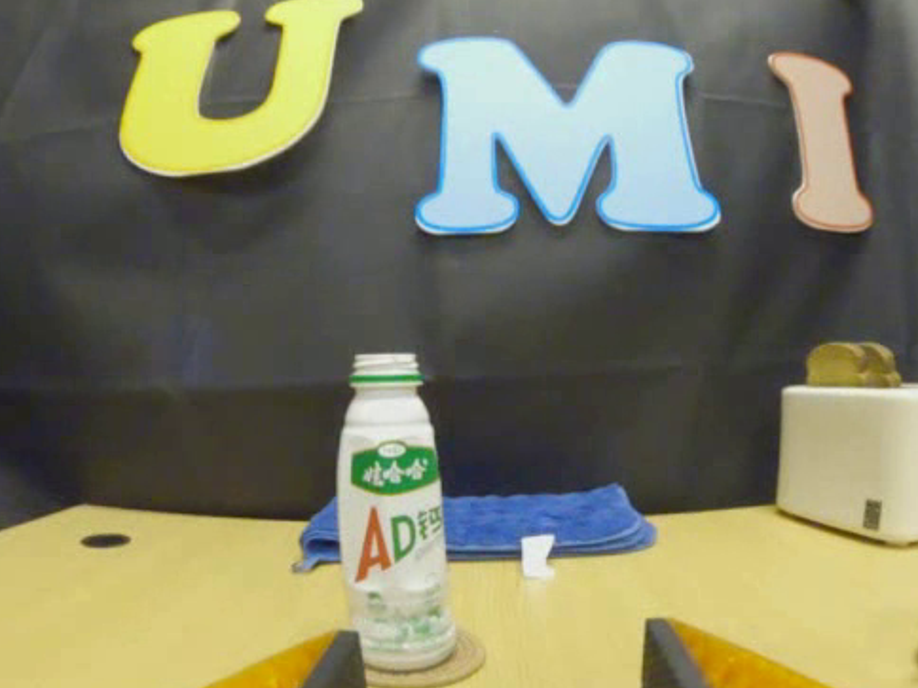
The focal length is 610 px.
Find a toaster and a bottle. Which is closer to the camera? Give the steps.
Toaster: at (877, 442), depth ≈ 49.7 cm
Bottle: at (387, 470), depth ≈ 30.9 cm
Depths: 30.9 < 49.7
Closer to the camera: bottle
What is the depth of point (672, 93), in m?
0.695
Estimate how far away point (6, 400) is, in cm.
62.1
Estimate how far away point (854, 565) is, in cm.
44.5
